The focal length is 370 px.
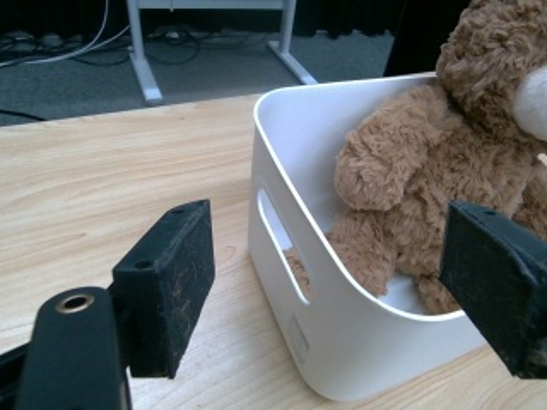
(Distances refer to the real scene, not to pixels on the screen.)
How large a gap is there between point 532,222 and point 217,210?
0.271 m

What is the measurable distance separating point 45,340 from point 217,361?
0.763 feet

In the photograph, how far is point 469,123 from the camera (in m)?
0.262

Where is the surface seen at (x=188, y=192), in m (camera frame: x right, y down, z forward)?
(-0.085, -0.013, 0.381)

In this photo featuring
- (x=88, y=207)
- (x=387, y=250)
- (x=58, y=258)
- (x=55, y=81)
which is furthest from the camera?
(x=55, y=81)

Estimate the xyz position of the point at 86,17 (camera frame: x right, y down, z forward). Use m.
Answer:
(-0.861, -0.863, 1.743)

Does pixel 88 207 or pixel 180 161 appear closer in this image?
pixel 88 207

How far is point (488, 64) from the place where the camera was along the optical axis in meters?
0.233

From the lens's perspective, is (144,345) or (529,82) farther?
(529,82)

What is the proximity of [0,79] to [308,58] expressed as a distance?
1.452 metres

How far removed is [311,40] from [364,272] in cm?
229.8

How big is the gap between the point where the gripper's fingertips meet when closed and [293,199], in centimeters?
7.5

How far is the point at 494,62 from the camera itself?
23.0 cm

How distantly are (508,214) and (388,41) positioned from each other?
100.31 inches

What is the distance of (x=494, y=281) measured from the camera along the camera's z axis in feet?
0.251

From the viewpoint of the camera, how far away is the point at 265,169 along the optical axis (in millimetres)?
224

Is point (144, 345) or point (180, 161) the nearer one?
point (144, 345)

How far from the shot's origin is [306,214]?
0.177 m

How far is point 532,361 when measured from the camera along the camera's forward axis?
0.225 ft

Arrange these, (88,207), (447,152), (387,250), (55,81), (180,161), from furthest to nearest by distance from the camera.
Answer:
(55,81)
(180,161)
(88,207)
(387,250)
(447,152)

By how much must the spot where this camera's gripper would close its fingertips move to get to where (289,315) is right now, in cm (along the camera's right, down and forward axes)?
(-0.4, 6.5, 13.2)

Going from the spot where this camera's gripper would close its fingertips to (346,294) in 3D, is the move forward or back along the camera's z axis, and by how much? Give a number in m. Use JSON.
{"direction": "forward", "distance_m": 0.049}

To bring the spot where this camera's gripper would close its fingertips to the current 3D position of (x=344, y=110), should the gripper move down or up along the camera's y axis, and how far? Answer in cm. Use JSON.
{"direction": "up", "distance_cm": 8.1}

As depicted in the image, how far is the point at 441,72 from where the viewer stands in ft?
0.872

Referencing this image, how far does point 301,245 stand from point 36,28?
2.054m

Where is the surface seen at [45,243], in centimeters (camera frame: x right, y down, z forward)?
(-19.1, 3.2, 31.9)

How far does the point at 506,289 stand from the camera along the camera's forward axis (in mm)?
72
